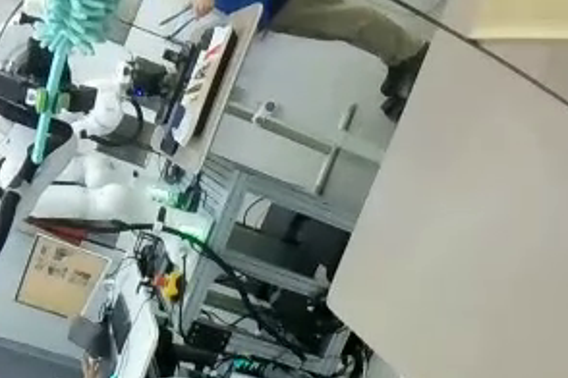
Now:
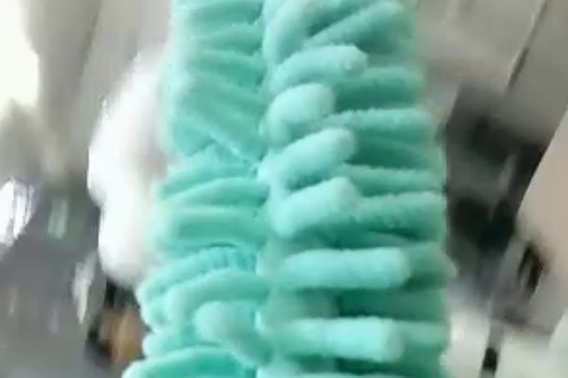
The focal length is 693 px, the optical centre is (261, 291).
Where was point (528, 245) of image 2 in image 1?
[351, 336]
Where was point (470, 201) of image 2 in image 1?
[287, 297]
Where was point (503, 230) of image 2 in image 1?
[321, 323]
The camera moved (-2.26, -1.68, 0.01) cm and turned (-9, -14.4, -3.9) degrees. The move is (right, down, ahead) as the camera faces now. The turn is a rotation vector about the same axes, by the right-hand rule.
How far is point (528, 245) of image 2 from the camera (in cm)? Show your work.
Same point in image 1: (351, 336)
Lens distortion: too large to triangulate
Depth ≈ 242.2 cm
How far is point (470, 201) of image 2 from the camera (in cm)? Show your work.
Same point in image 1: (287, 297)
Lens distortion: too large to triangulate
Depth ≈ 250.4 cm
